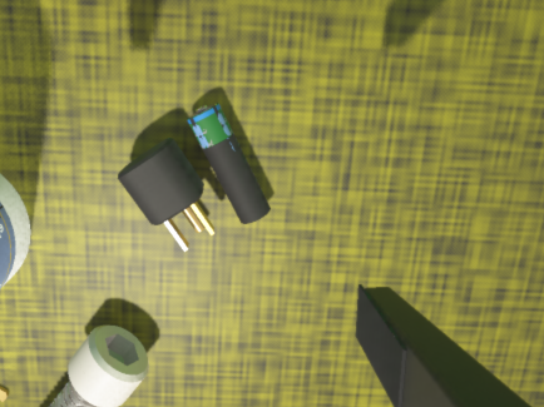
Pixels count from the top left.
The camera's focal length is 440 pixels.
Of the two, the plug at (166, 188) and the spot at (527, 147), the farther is the spot at (527, 147).
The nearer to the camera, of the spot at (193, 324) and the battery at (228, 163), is the battery at (228, 163).
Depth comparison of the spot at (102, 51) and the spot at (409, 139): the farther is the spot at (409, 139).
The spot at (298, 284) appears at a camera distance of 211 mm.
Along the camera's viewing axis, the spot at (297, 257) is 207 mm out.
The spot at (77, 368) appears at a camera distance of 184 mm.
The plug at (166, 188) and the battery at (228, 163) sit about 27 mm from each other.
